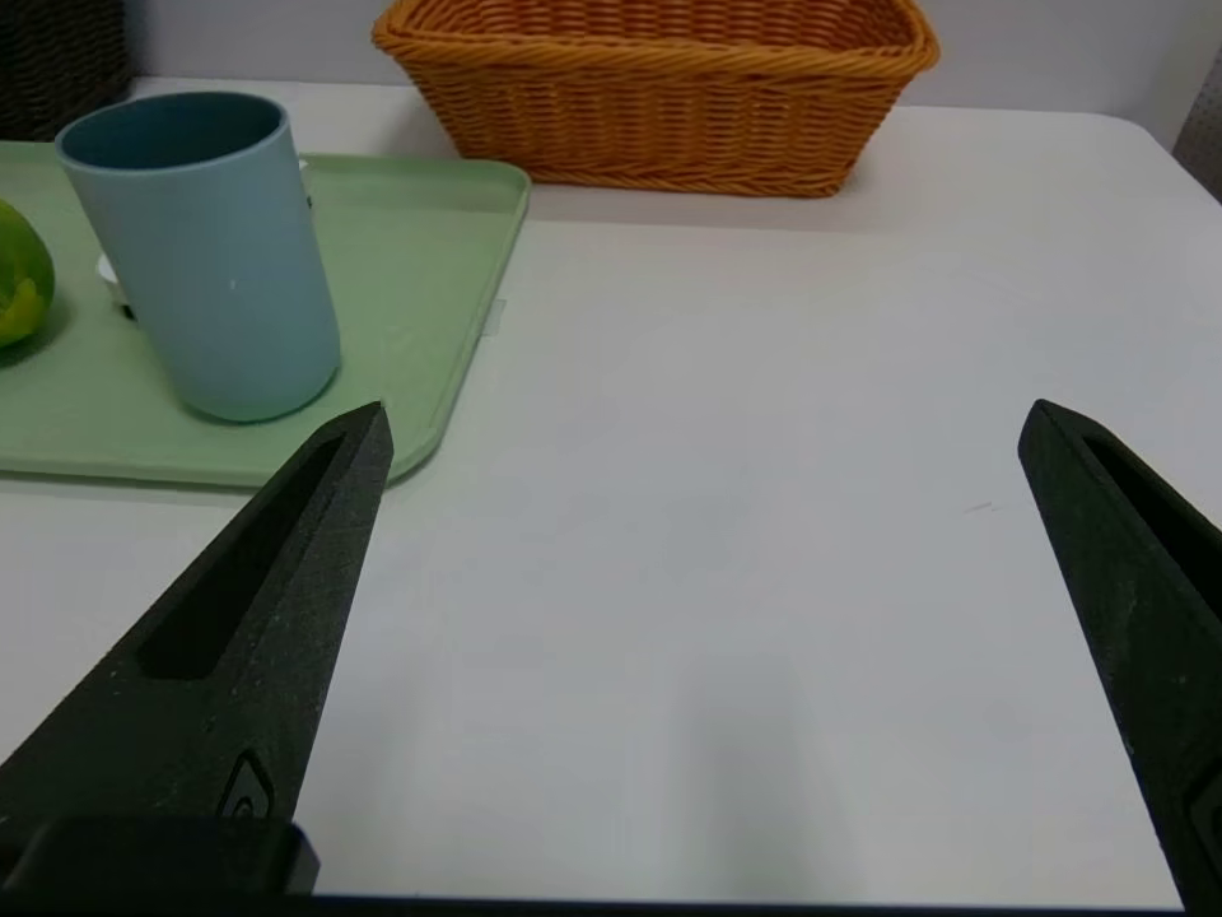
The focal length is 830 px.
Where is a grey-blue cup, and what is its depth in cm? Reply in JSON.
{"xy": [260, 364], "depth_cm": 30.4}
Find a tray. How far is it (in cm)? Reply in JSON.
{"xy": [61, 405], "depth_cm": 33.2}
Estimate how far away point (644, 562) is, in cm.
27.7
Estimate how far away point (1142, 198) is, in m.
0.489
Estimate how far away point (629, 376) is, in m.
0.353
